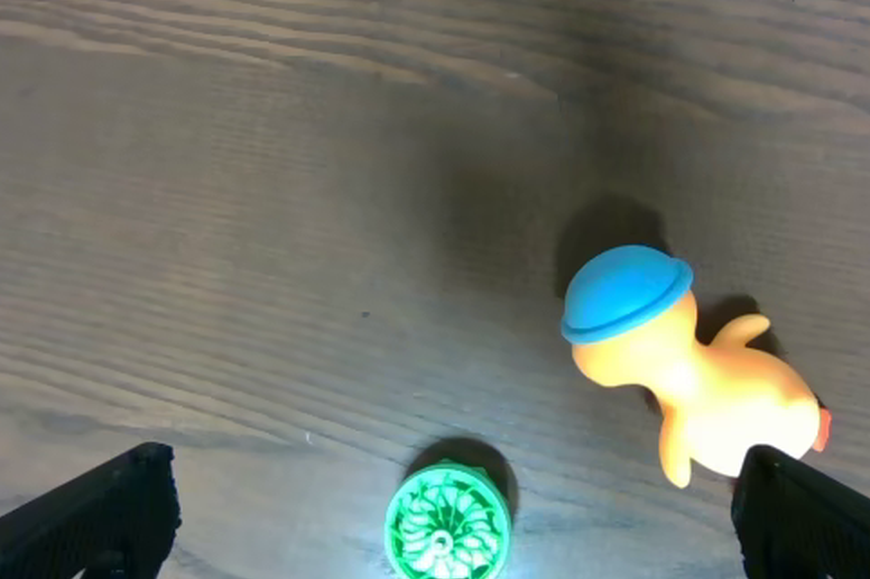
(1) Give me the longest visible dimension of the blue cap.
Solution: 4.7cm
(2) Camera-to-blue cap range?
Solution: 21.3cm
